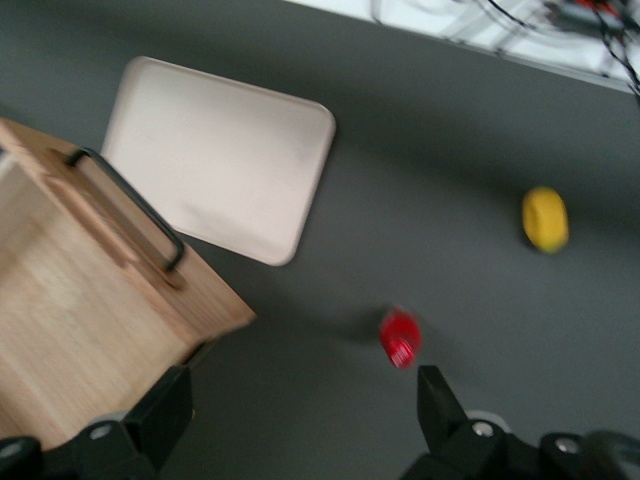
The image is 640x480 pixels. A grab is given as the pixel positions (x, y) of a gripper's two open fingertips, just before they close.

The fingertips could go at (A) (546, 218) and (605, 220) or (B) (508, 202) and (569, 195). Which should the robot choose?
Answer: B

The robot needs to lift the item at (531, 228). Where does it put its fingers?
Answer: [[512, 218], [570, 226]]

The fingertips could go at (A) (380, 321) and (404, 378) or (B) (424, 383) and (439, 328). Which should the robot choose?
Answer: A

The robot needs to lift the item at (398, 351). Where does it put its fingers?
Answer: [[373, 354], [424, 339]]

